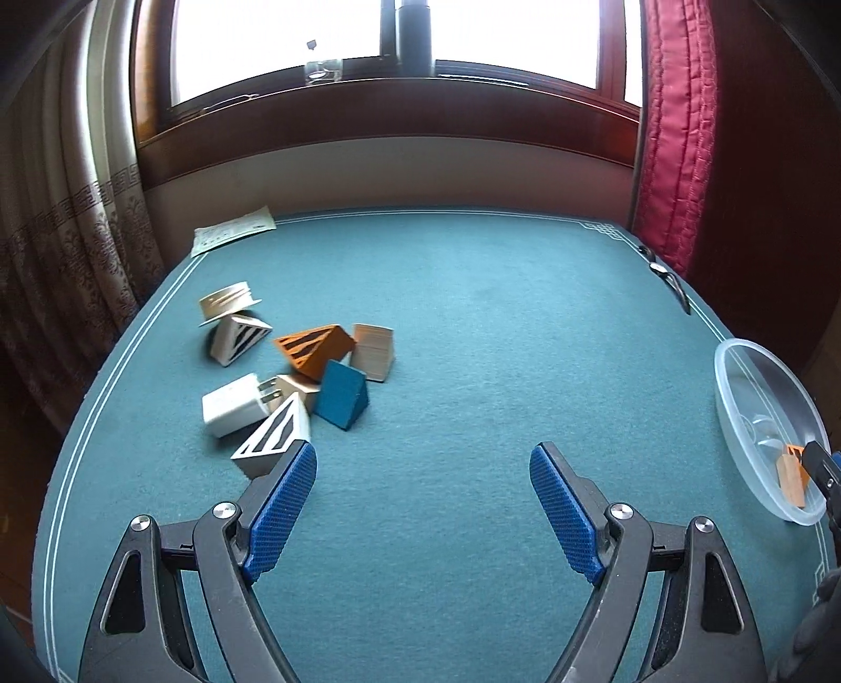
| width across the tan block | 0.031 m |
| distant one of the paper slip, the orange wedge at pixel <316, 347> | The paper slip |
| the blue wedge at pixel <342, 394> distance from viewpoint | 0.204 m |
| further back: the white plug or the tan block | The tan block |
